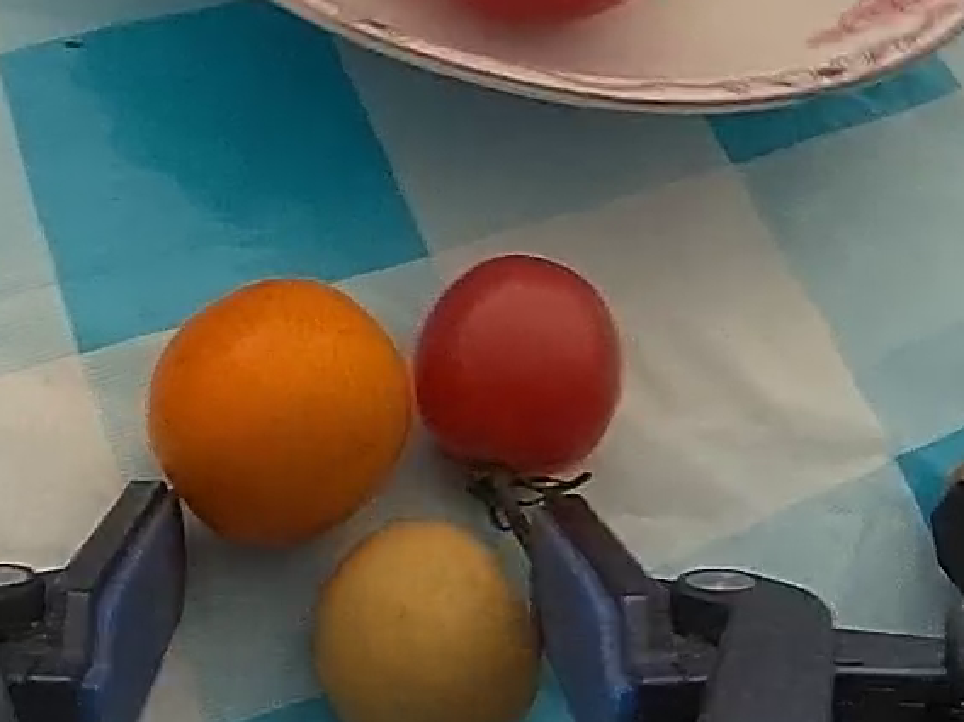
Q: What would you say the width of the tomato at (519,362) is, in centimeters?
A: Around 2.8 cm across.
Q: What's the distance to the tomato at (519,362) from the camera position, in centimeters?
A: Looks like 16.4 cm.
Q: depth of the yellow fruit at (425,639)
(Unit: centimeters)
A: 13.8 cm.
